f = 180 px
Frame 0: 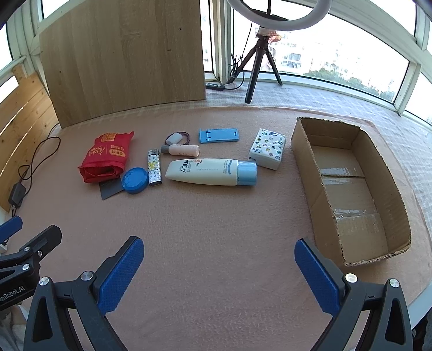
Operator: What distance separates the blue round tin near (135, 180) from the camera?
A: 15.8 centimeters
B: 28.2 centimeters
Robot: B
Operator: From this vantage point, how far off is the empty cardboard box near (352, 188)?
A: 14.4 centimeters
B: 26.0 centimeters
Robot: B
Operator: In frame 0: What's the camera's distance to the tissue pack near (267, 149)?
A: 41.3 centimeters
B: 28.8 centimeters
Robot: B
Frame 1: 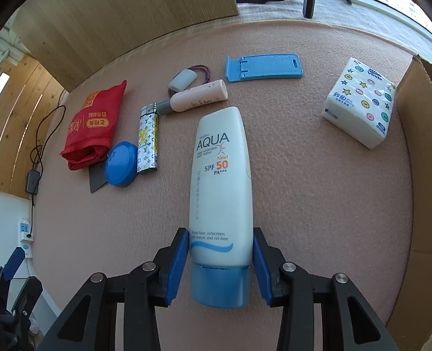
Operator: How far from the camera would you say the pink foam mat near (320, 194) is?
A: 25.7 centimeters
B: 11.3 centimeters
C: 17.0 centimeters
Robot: B
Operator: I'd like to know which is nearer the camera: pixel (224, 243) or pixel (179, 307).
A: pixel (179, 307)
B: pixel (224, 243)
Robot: B
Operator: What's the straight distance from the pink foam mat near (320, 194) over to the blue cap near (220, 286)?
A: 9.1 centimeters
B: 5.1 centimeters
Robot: A
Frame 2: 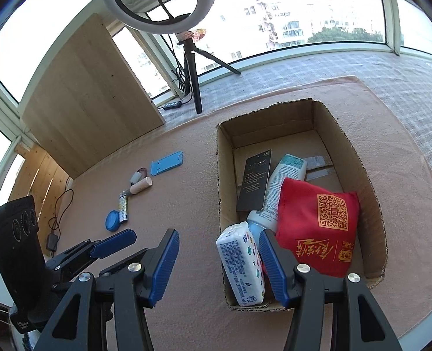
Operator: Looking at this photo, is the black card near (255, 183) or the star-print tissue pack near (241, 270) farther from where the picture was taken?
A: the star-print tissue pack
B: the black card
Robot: B
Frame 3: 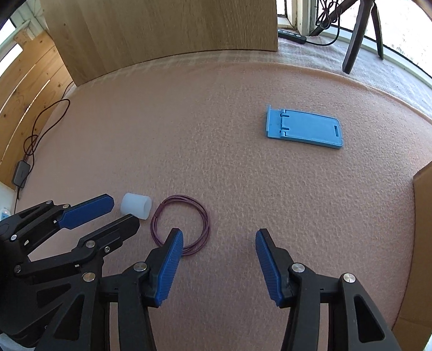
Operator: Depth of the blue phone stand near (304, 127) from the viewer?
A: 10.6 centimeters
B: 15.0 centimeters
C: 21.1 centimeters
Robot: B
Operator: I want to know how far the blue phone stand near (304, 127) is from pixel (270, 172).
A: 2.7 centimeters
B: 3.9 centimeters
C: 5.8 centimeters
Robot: C
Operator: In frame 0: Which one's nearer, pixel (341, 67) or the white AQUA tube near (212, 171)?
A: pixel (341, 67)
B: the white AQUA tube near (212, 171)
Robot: B
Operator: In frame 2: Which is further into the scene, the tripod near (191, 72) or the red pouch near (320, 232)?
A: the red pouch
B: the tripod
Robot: B
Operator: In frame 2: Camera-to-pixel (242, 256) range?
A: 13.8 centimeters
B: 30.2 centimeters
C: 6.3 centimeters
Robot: A
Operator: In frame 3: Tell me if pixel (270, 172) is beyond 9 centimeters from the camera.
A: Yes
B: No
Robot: A
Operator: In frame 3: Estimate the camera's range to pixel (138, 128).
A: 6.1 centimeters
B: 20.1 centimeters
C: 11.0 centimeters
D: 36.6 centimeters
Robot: B
